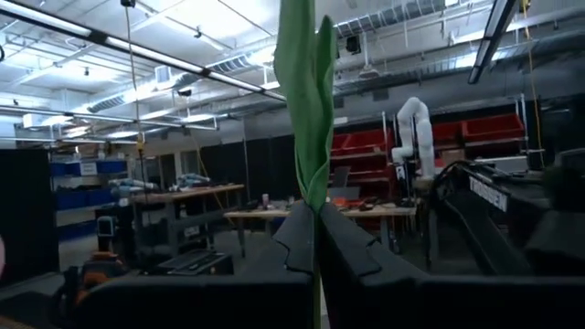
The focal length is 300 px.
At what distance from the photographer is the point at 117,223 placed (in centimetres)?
329.9

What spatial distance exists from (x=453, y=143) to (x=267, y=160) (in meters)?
2.370

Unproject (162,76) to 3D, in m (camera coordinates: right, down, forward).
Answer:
(-2.055, -1.410, 4.571)

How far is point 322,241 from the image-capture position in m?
0.086

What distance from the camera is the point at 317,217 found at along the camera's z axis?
0.093 meters

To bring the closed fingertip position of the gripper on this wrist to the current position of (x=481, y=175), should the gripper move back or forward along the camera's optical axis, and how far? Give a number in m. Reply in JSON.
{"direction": "forward", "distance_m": 0.290}

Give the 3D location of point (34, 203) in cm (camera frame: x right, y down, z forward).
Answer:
(-328.5, 45.9, 369.1)

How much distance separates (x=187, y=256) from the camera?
7.625 feet

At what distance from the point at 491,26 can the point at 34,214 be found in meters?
5.594

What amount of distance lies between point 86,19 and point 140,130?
7.299 ft

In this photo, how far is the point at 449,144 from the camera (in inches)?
133.06

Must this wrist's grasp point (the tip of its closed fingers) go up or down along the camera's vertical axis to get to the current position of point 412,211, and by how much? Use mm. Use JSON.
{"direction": "down", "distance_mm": 308}

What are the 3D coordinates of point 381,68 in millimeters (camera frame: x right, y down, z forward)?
(1252, -1422, 4238)

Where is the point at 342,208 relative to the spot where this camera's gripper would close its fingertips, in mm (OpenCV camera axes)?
(383, 325, 2324)

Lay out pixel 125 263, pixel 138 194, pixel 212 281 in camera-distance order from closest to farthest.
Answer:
pixel 212 281
pixel 125 263
pixel 138 194

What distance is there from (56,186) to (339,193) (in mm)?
4018

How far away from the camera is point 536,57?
3822 millimetres

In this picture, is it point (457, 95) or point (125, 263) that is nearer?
point (125, 263)

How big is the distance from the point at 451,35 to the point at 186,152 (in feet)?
14.058

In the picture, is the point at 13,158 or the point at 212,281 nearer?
the point at 212,281

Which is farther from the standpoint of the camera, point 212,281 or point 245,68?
point 245,68

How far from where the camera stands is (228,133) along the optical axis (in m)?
5.103

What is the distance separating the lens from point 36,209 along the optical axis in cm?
368.9

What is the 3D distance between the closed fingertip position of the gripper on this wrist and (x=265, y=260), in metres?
0.048

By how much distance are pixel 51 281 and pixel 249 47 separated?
12.010ft

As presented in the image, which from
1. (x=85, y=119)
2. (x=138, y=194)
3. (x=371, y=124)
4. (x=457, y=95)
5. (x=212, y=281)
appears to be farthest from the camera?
(x=85, y=119)

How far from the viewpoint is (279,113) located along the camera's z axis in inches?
191.38
